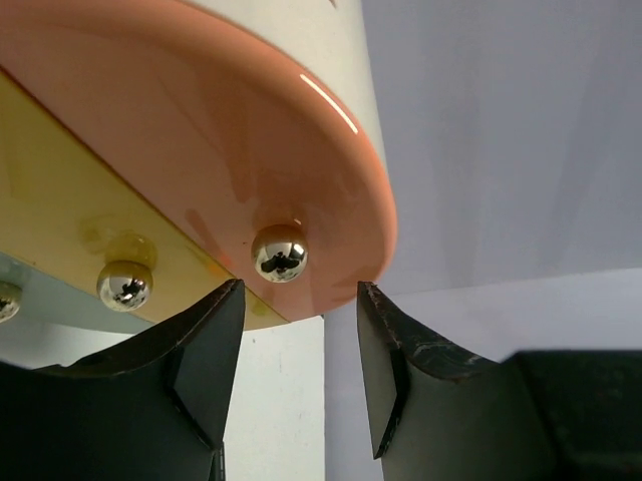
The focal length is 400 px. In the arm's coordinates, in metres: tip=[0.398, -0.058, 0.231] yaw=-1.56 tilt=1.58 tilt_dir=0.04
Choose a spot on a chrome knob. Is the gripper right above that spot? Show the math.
Chrome knob: pixel (281, 254)
Going straight down, the gripper lands at: (119, 318)
Gap right in the picture ≈ -0.007 m, after correcting for the viewing angle (in raw pixels, the point is right of the landing spot)
Gap up in the picture ≈ 0.012 m
Picture right, in the arm's axes = (cos(yaw), sin(yaw)) = (cos(-1.56), sin(-1.56)) = (0.011, -1.000)
Picture up, in the arm's axes = (-sin(yaw), cos(yaw)) = (1.000, 0.011)
Move = gap right * picture right + gap up * picture up = -0.007 * (0.011, -1.000) + 0.012 * (1.000, 0.011) = (0.012, 0.007) m
Target = tip + move = (0.398, -0.058) + (0.012, 0.007) = (0.410, -0.051) m
Distance to move = sqrt(0.012^2 + 0.007^2) = 0.014 m
Lined up (within 0.02 m)? 0.014 < 0.02, so yes
